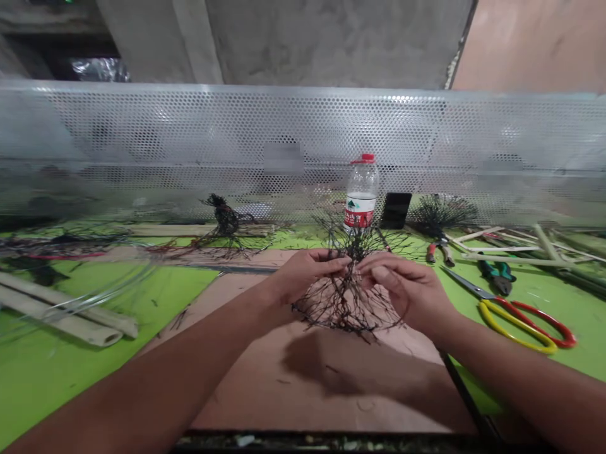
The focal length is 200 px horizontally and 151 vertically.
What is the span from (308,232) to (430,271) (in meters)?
0.491

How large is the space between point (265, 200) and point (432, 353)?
110.4 centimetres

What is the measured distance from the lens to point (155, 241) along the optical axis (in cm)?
69.0

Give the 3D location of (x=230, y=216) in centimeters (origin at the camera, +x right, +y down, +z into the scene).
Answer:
(-20.8, -4.0, 62.3)

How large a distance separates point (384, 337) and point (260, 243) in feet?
1.449

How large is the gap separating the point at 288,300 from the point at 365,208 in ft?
1.362

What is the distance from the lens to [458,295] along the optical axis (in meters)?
0.346

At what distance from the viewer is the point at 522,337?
255 mm

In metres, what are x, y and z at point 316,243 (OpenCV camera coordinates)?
(0.045, 0.065, 0.613)

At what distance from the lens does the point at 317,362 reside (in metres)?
0.268

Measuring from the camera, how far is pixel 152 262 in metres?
0.572

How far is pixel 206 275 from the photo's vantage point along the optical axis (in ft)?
1.604

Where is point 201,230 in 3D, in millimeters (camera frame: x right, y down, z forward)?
(-325, 16, 708)

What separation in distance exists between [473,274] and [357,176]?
1.422ft

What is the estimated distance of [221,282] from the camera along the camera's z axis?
18.20 inches

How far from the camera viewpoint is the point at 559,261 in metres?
0.396

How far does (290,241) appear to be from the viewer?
63.2cm

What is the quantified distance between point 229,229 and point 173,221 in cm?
35.1
